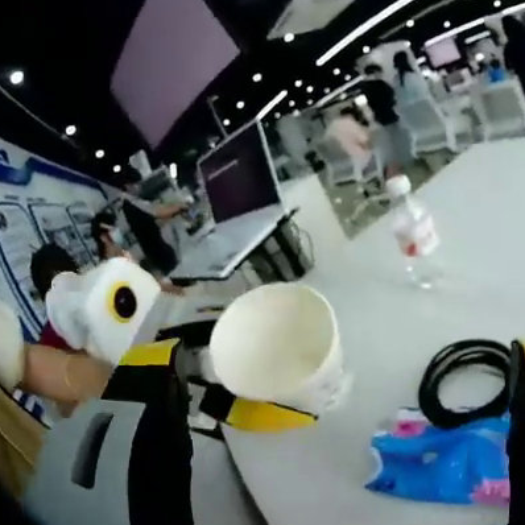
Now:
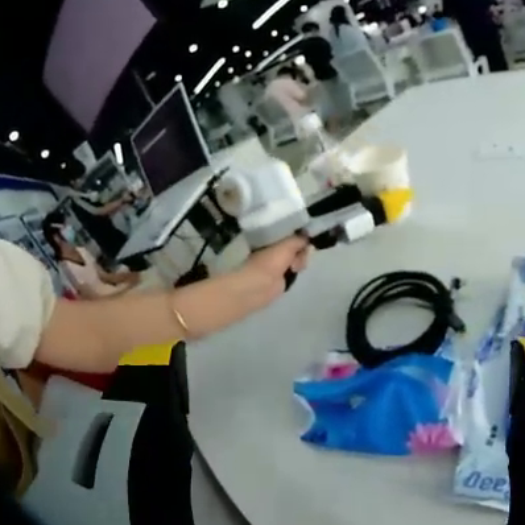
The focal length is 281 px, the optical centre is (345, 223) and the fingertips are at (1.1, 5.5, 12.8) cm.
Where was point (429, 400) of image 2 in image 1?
[497, 459]
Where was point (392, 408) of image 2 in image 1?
[462, 465]
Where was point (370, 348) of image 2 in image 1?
[442, 409]
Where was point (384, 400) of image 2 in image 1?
[455, 457]
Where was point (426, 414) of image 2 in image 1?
[493, 471]
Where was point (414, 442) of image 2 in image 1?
[478, 494]
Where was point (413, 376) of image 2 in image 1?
[485, 438]
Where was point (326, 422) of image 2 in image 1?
[396, 473]
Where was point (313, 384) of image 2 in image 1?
[388, 439]
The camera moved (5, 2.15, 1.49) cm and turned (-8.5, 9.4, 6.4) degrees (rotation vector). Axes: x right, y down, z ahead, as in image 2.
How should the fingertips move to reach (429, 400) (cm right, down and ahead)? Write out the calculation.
Same point in image 1: (497, 459)
Lens distortion: too large to triangulate
Depth by eye ≈ 15.4 cm
Right of the camera ≈ 5.6 cm
Down from the camera ≈ 11.8 cm
From the fingertips = (right, down, depth) - fingertips = (5.6, 11.8, 15.4) - (1.1, 5.5, 12.8) = (4.5, 6.3, 2.6) cm
Is that point where the fingertips would close? no
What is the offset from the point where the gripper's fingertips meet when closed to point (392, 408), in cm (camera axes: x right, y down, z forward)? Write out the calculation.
Same point in image 1: (462, 465)
Lens distortion: too large to triangulate
Depth by eye ≈ 16.1 cm
Right of the camera ≈ 3.2 cm
Down from the camera ≈ 12.8 cm
From the fingertips = (right, down, depth) - fingertips = (3.2, 12.8, 16.1) - (1.1, 5.5, 12.8) = (2.1, 7.3, 3.3) cm
Is that point where the fingertips would close? no
